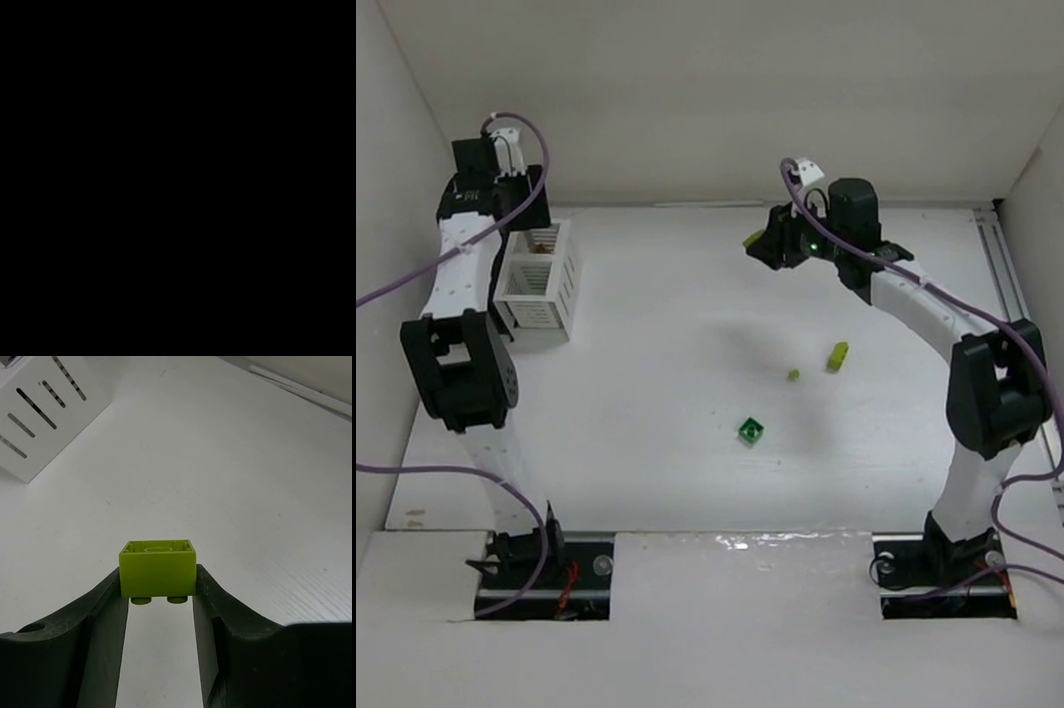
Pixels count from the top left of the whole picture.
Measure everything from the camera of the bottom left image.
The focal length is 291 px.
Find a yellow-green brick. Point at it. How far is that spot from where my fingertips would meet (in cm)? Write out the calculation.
Where the fingertips would meet: at (161, 572), depth: about 14.9 cm
Yellow-green brick: at (157, 567), depth: about 12.1 cm
Forward = object depth - fingertip depth = 12.1 - 14.9 = -2.8 cm
Right of the fingertips: about -0.1 cm
Down from the fingertips: about -0.5 cm
Straight-line distance = sqrt(forward^2 + right^2 + down^2) = sqrt((-2.8)^2 + (-0.1)^2 + (-0.5)^2) = 2.8 cm
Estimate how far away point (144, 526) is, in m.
0.375
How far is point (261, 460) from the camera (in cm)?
35.9
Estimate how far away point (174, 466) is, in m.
0.392
